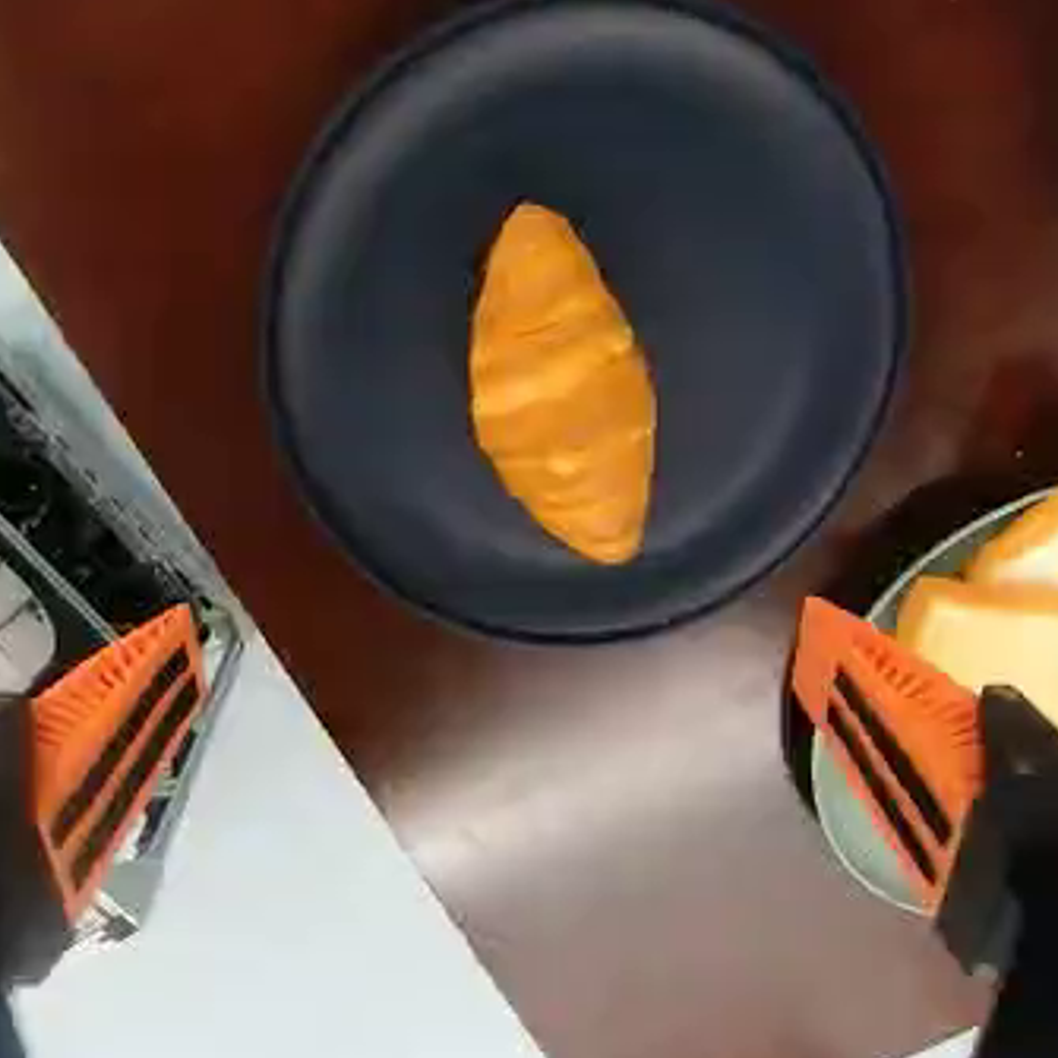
Between the croissant and the black plate at (753, 320), which is tinier in actual size? croissant
From the camera's view, to reach the croissant, which way must the black plate at (753, 320) travel horizontally? left
